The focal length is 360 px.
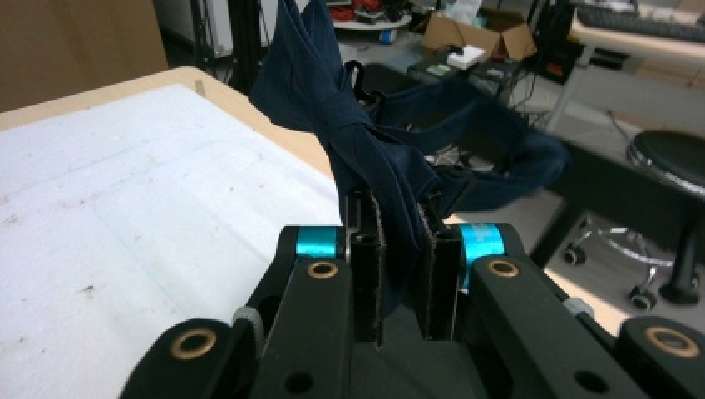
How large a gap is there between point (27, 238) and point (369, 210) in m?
0.376

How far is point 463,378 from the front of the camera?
0.859 ft

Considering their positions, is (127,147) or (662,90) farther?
(662,90)

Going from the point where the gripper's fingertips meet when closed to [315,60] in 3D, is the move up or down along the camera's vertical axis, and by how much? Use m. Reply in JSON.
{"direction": "up", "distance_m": 0.050}

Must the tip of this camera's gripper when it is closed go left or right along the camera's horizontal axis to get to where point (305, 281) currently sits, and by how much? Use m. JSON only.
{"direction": "left", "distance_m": 0.017}

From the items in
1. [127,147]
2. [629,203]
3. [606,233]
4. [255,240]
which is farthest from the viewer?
[606,233]

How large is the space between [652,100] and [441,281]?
1781 mm

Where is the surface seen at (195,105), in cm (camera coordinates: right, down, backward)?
(-22.9, -13.7, -52.6)

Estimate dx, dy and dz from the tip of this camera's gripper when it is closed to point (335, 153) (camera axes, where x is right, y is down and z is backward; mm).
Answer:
(-14, -21, 0)

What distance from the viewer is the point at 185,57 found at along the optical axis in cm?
200.4

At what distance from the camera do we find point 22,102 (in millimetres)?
1474

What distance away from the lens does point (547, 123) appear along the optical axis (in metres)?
1.623

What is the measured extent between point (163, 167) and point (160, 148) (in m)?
0.039

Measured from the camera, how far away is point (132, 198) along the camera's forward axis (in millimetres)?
372

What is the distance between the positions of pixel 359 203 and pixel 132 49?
2.023 meters

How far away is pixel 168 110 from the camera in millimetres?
510

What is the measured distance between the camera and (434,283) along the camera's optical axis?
0.082m

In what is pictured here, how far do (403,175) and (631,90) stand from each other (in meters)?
1.747

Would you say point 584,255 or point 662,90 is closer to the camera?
point 584,255

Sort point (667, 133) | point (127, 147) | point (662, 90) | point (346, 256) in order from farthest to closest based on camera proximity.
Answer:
point (662, 90) → point (667, 133) → point (127, 147) → point (346, 256)

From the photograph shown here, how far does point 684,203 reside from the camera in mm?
127

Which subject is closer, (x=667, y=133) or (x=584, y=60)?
(x=667, y=133)

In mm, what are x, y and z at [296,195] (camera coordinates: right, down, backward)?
(-60, -4, -396)

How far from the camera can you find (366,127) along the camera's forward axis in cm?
10.2

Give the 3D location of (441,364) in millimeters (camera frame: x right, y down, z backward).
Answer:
(66, 123, -268)

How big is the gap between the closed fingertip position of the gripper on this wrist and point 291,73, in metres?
0.058

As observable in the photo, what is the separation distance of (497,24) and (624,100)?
1209 millimetres
